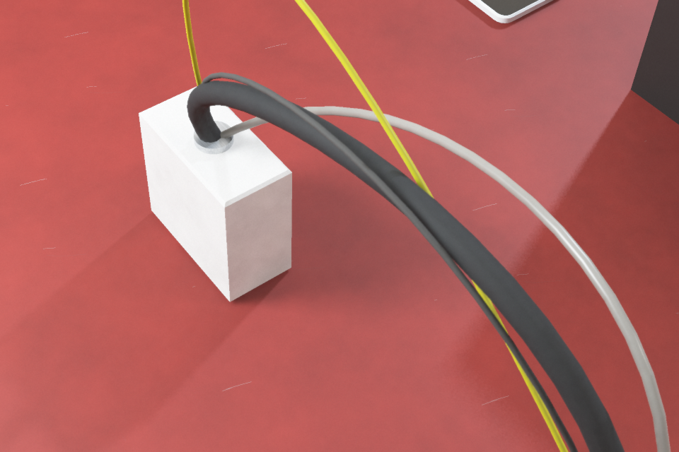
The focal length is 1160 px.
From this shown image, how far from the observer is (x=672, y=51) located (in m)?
0.869

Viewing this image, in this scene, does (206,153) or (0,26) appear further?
(0,26)

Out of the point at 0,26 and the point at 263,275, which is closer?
the point at 263,275

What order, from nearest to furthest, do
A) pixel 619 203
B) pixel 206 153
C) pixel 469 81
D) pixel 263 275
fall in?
1. pixel 206 153
2. pixel 263 275
3. pixel 619 203
4. pixel 469 81

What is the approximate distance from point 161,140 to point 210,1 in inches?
10.90

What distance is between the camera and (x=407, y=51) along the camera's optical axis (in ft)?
3.098

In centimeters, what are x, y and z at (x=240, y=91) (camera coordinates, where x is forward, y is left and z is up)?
(59.1, 5.0, 6.9)

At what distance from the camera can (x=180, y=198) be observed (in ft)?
2.485

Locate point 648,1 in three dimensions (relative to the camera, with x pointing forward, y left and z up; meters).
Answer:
(0.999, -0.267, 0.195)

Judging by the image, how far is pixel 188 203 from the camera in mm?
749

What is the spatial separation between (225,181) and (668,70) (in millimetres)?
376

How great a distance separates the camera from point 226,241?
72.2 cm

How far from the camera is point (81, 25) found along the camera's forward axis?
0.951 metres

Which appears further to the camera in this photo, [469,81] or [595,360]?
[469,81]

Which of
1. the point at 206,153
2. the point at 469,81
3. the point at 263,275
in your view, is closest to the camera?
the point at 206,153

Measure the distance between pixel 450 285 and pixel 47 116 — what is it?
0.336 meters

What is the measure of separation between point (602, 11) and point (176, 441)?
53.4cm

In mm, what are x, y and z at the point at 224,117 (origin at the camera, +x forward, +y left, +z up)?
(745, 74, 70)

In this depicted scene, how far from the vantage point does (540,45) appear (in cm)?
95.6

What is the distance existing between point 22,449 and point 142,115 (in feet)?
0.727

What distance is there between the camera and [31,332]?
0.751 metres

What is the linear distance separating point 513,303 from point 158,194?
380 millimetres

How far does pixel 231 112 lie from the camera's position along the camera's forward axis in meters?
0.749
